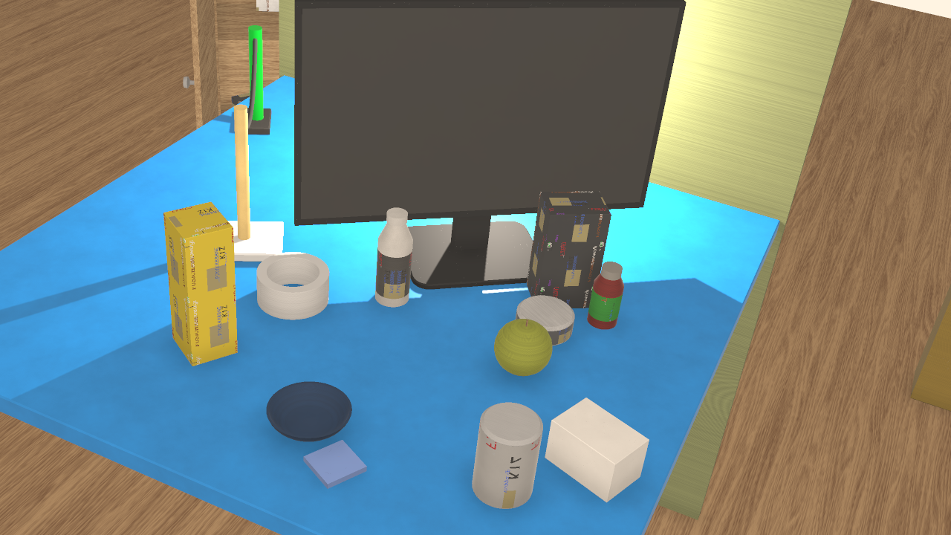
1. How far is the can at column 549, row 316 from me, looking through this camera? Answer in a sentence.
The can at column 549, row 316 appears at a camera distance of 5.2 ft.
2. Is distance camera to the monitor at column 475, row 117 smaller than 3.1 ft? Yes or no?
No
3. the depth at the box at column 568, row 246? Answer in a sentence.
The estimated depth of the box at column 568, row 246 from the camera is 5.2 ft.
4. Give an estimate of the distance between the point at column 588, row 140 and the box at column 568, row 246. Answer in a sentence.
A string stretched from the point at column 588, row 140 to the box at column 568, row 246 would measure 0.6 ft.
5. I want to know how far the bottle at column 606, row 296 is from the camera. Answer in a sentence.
The bottle at column 606, row 296 has a depth from the camera of 5.2 ft.
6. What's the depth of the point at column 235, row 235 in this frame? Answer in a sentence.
In camera coordinates, the point at column 235, row 235 has a depth of 5.6 ft.
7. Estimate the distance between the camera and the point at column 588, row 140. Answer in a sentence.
Seen from the camera, the point at column 588, row 140 lies at a depth of 5.5 ft.
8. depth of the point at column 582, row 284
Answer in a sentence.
Relative to the camera, the point at column 582, row 284 sits at a depth of 5.4 ft.
